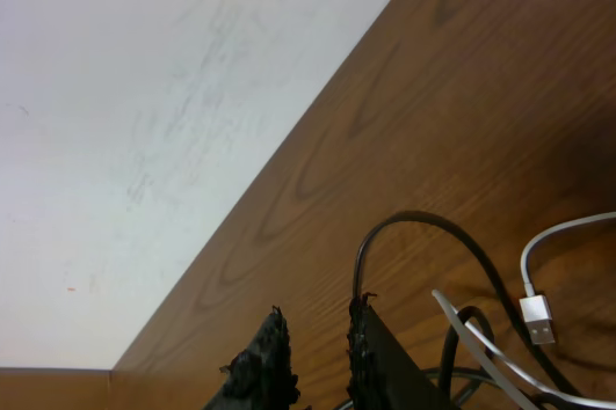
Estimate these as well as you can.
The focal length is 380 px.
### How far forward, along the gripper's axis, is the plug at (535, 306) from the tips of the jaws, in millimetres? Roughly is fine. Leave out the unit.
102

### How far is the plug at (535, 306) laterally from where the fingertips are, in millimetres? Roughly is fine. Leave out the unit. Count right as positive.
+130

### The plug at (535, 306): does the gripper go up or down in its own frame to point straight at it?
down

